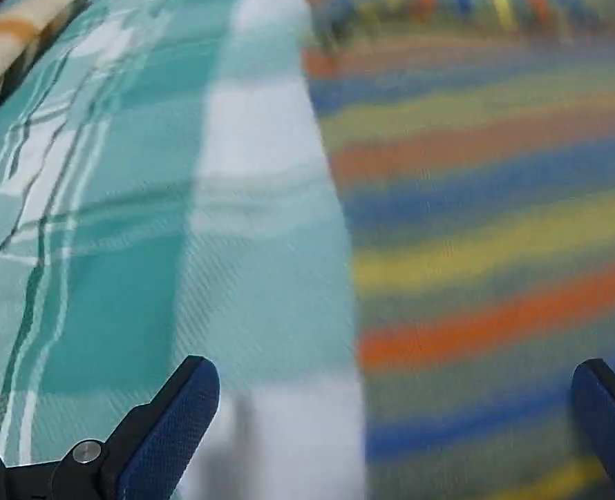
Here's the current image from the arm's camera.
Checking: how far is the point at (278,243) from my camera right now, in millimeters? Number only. 168
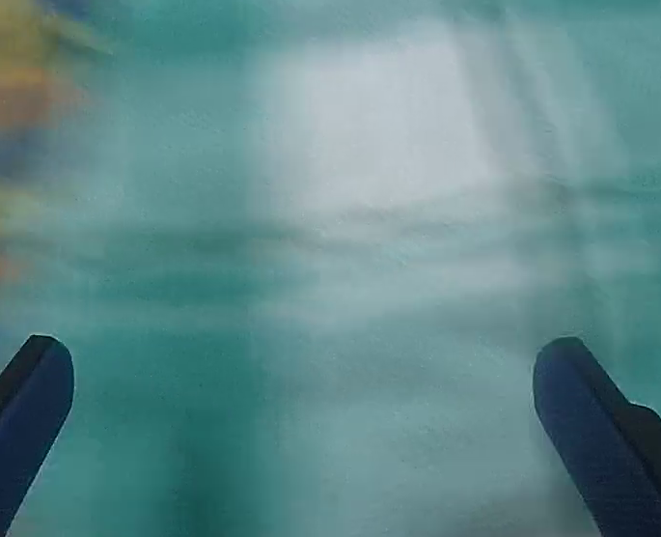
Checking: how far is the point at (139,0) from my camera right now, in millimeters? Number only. 230
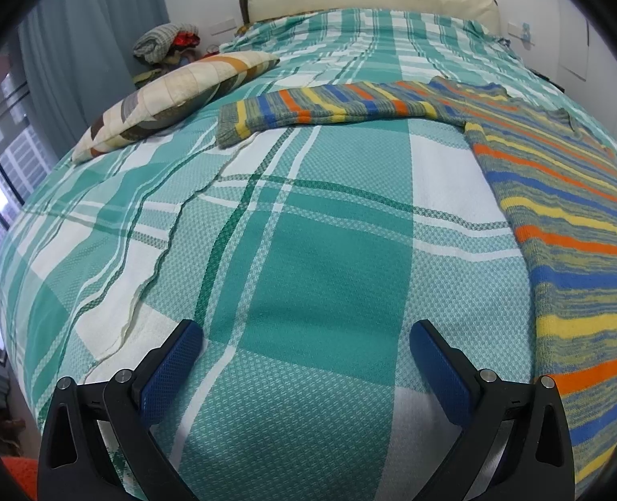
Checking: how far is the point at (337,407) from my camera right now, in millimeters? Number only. 70
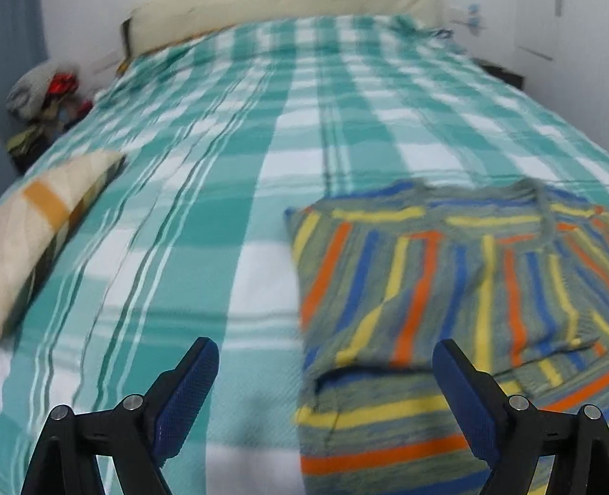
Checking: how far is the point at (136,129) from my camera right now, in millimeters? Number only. 617
